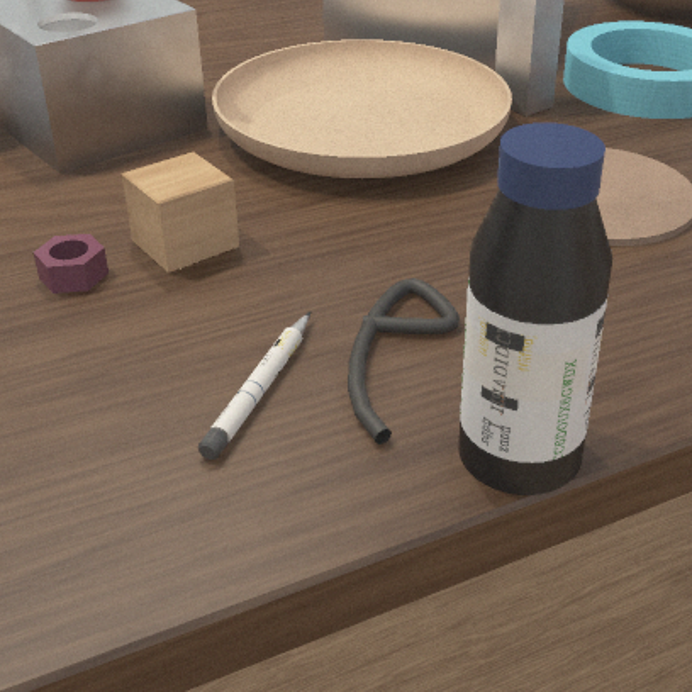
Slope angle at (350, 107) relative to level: 0°
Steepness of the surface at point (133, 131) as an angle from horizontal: 90°
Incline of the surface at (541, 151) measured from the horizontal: 0°
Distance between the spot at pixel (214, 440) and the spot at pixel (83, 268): 0.12 metres
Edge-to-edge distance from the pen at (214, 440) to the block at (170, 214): 0.07 metres
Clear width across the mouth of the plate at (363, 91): 0.16 metres
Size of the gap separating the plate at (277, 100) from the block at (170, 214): 0.05 metres
